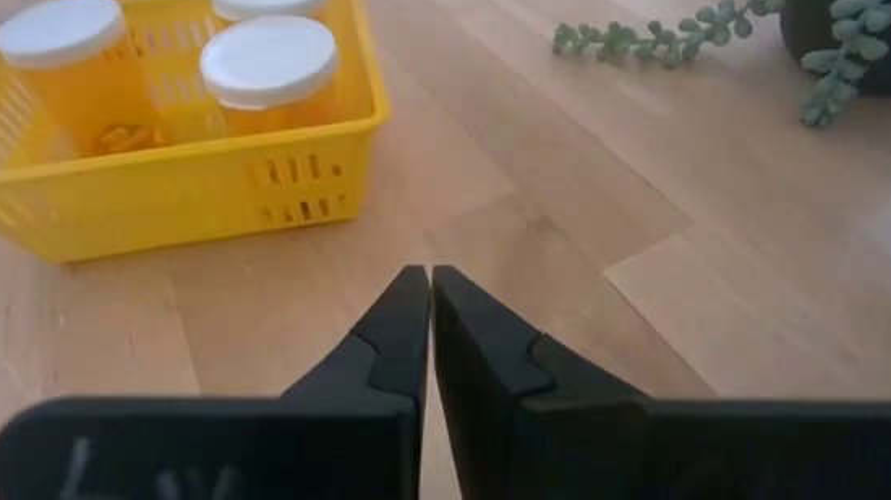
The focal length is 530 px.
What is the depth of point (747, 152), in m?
0.228
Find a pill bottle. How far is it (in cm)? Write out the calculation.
Position in the image: (65, 47)
Edges: (38, 97), (138, 60)
Apparent size = √((138 − 38)² + (97 − 60)²) = 107 px
Physical size ≈ 4.0 cm
Distance from the camera = focal length × physical size / apparent size = 530 × 4.0 / 107 = 19.8 cm
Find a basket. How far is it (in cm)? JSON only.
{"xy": [216, 186], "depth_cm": 18.4}
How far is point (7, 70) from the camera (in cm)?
20.9
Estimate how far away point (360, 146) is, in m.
0.175
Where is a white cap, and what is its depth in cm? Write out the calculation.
Position in the image: (271, 57)
Edges: (204, 78), (334, 45)
Apparent size = √((334 − 204)² + (78 − 45)²) = 134 px
Physical size ≈ 4.4 cm
Distance from the camera = focal length × physical size / apparent size = 530 × 4.4 / 134 = 17.4 cm
